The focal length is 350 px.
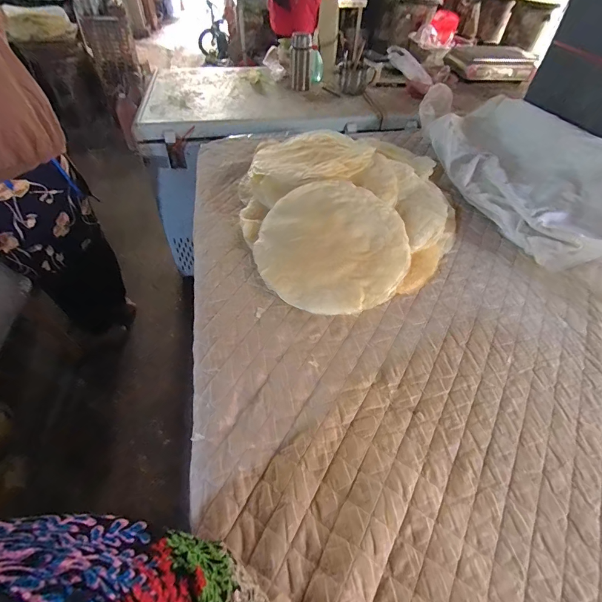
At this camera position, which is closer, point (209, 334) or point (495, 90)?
point (209, 334)

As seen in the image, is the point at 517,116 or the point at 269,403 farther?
the point at 517,116

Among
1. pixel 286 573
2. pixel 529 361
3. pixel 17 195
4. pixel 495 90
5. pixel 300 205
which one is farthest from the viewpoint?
pixel 495 90

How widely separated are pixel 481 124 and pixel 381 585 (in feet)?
4.758

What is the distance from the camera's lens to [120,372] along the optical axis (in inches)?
56.43

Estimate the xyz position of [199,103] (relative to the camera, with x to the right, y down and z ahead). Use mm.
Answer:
(-408, -795, 1397)

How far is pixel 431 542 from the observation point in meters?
0.493

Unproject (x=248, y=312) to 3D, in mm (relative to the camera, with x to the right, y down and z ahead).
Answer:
(-112, 25, 739)

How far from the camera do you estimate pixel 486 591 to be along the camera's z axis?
0.461m

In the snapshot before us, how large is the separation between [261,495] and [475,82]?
6.009 feet

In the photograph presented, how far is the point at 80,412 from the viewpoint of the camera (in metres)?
1.337

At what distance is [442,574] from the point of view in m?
0.469

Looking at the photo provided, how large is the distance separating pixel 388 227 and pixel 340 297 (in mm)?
213

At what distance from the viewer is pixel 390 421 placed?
0.606 m

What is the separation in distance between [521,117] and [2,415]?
2.227 meters

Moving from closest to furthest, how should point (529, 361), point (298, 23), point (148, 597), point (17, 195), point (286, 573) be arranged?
point (148, 597)
point (286, 573)
point (529, 361)
point (17, 195)
point (298, 23)

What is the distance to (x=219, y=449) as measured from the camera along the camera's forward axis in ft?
1.834

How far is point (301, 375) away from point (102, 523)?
434 millimetres

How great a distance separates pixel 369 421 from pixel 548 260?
0.576 m

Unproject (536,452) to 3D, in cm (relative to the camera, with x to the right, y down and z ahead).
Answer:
(39.3, 25.3, 57.9)

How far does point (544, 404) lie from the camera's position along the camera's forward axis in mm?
633

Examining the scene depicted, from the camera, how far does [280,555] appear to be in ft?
1.547

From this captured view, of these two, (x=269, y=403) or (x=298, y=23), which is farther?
(x=298, y=23)
